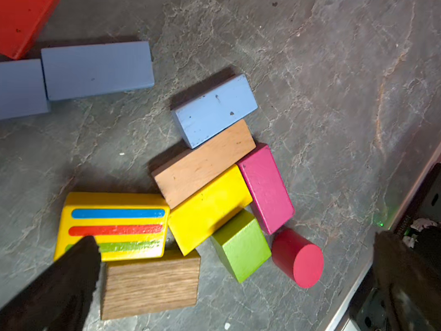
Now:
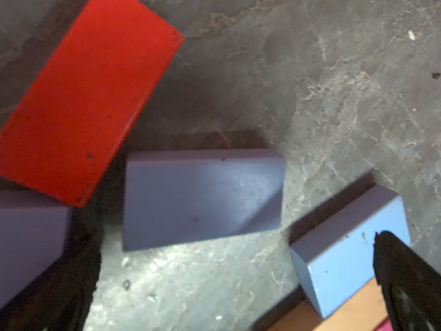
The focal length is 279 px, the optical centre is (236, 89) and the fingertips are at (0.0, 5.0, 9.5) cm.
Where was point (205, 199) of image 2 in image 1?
[98, 68]
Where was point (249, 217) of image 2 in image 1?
[128, 77]
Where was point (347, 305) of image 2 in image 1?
[211, 142]
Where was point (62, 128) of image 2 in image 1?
[0, 15]
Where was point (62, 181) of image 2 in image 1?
[3, 43]
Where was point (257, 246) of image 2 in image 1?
[146, 109]
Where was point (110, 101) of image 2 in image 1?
[28, 2]
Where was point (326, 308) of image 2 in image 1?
[193, 141]
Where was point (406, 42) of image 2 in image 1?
out of view
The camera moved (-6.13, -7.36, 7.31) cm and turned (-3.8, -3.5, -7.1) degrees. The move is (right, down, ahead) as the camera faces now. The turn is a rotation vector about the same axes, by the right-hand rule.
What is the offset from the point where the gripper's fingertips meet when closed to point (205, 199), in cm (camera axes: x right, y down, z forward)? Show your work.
Same point in image 1: (98, 68)
Lens distortion: small
With the camera's turn undone = (98, 68) rotated by (3.8, 3.5, 7.1) degrees = (122, 35)
Shift in y = 35 − 199 = -164 px
Pixels from centre = 35 − 89 = -54 px
Depth = (focal length × move down − pixels from centre × move ahead) ÷ shift = (279 × (-7.36) − (-54) × 7.31) ÷ (-164) = (-2053.44 − (-394.74)) ÷ (-164) = -1658.7 ÷ (-164) = 10.1 cm
Right of the camera ≈ -1.2 cm
Down from the camera ≈ 3.7 cm
From the fingertips = (right, down, depth) − fingertips = (-1.2, 3.7, 10.1) − (0.0, 5.0, 9.5) = (-1.2, -1.3, 0.6) cm
If I closed now, would that point be between the fingertips? maybe
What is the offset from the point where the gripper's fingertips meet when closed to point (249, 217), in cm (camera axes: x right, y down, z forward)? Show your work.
Same point in image 1: (128, 77)
Lens distortion: small
With the camera's turn undone = (128, 77) rotated by (3.8, 3.5, 7.1) degrees = (150, 47)
Shift in y = 47 − 217 = -170 px
Pixels from centre = 47 − 89 = -42 px
Depth = (focal length × move down − pixels from centre × move ahead) ÷ shift = (279 × (-7.36) − (-42) × 7.31) ÷ (-170) = (-2053.44 − (-307.02)) ÷ (-170) = -1746.42 ÷ (-170) = 10.3 cm
Right of the camera ≈ 0.4 cm
Down from the camera ≈ 4.4 cm
From the fingertips = (right, down, depth) − fingertips = (0.4, 4.4, 10.3) − (0.0, 5.0, 9.5) = (0.4, -0.6, 0.8) cm
If I closed now, would that point be between the fingertips? maybe
